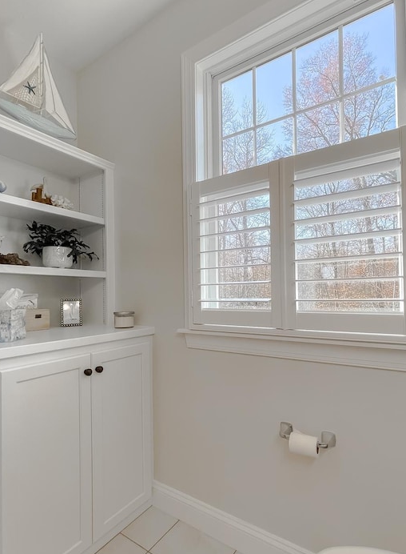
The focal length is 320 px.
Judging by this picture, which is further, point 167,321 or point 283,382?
point 167,321

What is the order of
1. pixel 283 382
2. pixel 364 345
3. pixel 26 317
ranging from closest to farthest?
pixel 364 345
pixel 283 382
pixel 26 317

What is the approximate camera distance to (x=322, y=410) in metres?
1.18

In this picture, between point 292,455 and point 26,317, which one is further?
point 26,317

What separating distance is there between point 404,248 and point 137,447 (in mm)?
1477

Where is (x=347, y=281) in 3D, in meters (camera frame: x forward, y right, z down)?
(1.11, 0.51, 0.02)

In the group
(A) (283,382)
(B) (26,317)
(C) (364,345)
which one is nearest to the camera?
(C) (364,345)

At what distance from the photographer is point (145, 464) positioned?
5.29 ft

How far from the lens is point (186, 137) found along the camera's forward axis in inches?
62.3

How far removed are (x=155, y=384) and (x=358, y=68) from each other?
170 centimetres

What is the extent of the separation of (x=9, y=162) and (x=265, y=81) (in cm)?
140

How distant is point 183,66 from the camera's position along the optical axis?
161 cm

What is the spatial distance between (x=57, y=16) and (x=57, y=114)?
553mm

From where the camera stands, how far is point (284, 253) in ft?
4.09

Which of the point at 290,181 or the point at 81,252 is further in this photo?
the point at 81,252

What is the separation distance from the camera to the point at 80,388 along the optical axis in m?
1.33

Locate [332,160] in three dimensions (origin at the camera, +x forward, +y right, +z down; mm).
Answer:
(1158, 474, -424)

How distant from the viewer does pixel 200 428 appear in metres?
1.51

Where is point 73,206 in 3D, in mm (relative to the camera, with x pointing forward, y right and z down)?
(2018, -804, -433)

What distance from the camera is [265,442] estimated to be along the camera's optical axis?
131 cm

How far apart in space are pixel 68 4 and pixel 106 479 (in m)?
2.32

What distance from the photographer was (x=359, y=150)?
1103 mm

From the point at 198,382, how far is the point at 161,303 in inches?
17.6
